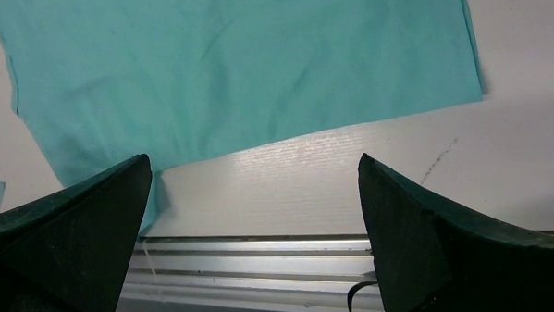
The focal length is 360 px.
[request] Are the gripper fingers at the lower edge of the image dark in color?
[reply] Yes, they are black.
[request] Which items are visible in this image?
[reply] A piece of fabric, a pale flat surface, ridged metallic-looking strips, a thin dark cable-like item and two black gripper fingers are visible.
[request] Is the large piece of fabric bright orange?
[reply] No, it is teal.
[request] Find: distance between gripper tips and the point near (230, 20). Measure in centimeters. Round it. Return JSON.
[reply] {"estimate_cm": 25}
